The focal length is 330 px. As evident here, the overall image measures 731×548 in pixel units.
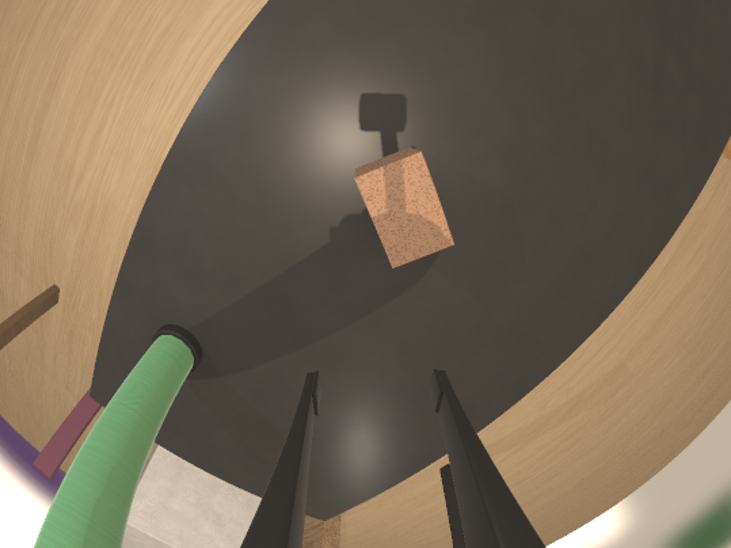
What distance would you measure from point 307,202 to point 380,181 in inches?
4.86

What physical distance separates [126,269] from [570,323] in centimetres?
71.7

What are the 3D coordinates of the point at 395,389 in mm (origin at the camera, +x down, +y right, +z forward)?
(189, 49, 520)

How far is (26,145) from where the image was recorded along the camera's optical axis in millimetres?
909

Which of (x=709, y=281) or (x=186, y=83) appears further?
(x=709, y=281)

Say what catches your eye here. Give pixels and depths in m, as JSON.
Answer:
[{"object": "box", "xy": [404, 206], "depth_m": 0.314}]

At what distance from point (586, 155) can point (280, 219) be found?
0.421 metres

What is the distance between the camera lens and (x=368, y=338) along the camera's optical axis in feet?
1.560

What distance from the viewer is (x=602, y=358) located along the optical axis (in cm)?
142.9

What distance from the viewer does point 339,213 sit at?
400 millimetres

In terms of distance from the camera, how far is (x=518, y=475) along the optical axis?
6.080 ft

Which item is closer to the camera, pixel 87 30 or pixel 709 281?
pixel 87 30

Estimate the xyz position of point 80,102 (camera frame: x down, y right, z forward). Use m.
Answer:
(-0.699, -1.162, 0.874)

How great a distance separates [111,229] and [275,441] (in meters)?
1.158

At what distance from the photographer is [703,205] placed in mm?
1073

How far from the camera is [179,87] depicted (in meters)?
0.904

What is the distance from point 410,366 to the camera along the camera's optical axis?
1.638ft
